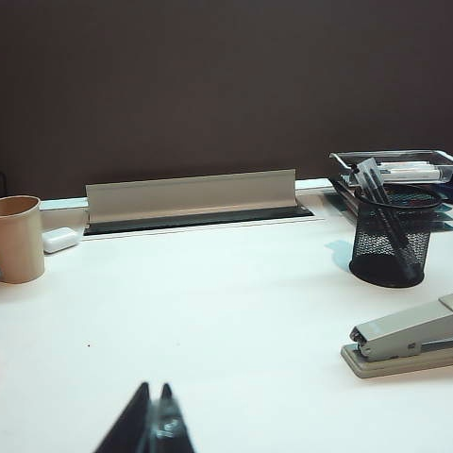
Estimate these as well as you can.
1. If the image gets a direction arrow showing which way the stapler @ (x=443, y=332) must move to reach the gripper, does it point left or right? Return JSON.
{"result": "left"}
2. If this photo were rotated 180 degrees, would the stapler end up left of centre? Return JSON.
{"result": "yes"}
